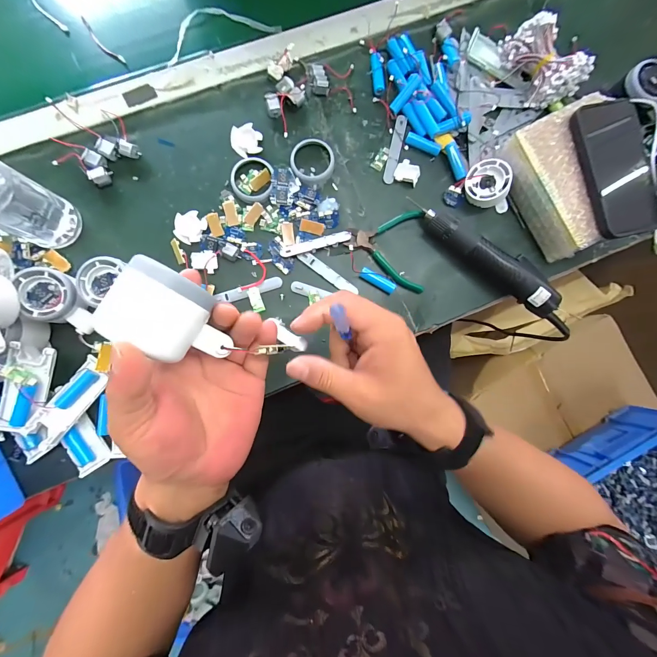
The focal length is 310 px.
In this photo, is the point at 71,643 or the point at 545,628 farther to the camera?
the point at 71,643

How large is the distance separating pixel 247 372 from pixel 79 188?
0.351 metres

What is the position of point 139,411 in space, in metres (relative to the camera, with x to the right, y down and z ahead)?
(-0.115, 0.050, 0.189)

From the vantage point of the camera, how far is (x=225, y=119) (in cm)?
40.4

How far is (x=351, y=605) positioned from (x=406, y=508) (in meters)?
0.131

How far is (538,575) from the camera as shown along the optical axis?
0.784ft

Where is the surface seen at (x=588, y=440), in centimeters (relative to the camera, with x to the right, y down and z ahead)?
(61.6, 26.5, 73.8)

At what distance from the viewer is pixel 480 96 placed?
42.6 cm

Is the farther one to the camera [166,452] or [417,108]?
[417,108]

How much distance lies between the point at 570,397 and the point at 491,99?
2.498 ft

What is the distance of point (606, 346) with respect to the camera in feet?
2.503

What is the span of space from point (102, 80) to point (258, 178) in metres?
0.241

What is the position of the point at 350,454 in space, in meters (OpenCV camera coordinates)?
(0.031, 0.179, 0.441)

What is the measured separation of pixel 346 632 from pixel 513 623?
0.105 metres

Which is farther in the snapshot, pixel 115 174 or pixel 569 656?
pixel 115 174

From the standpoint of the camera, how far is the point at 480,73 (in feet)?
1.409

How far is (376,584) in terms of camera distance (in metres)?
0.227

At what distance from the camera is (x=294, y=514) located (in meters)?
0.340

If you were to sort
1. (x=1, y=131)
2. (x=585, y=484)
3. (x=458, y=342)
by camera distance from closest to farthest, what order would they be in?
1. (x=585, y=484)
2. (x=1, y=131)
3. (x=458, y=342)

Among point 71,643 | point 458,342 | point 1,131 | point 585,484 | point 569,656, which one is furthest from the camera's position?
point 458,342

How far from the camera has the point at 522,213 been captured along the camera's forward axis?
1.392 feet

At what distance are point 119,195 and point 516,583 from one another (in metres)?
0.570

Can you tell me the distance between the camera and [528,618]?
0.198 metres
